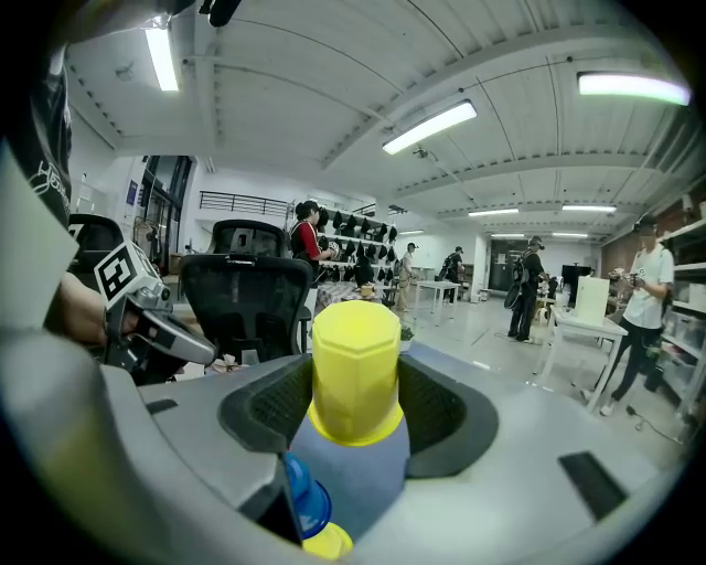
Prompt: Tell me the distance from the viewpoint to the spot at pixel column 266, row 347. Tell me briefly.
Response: The z-distance from the camera to the spot at pixel column 266, row 347 is 68 centimeters.

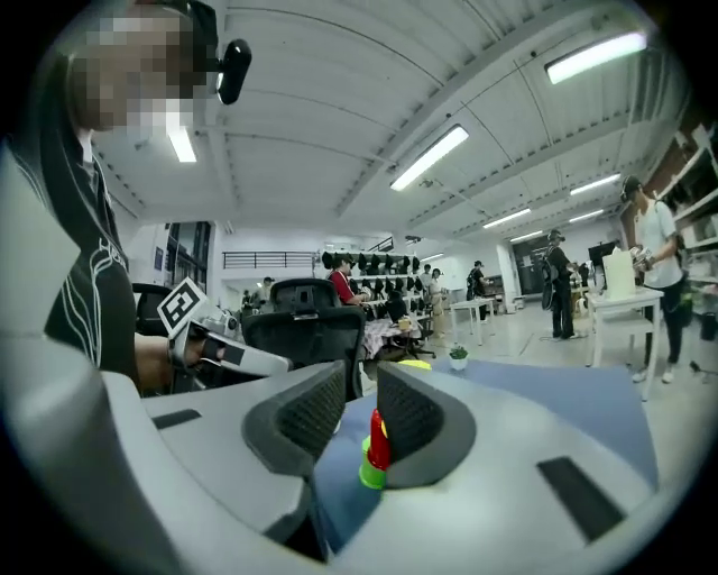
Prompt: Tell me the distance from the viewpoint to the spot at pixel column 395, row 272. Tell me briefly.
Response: The z-distance from the camera to the spot at pixel column 395, row 272 is 331 centimeters.

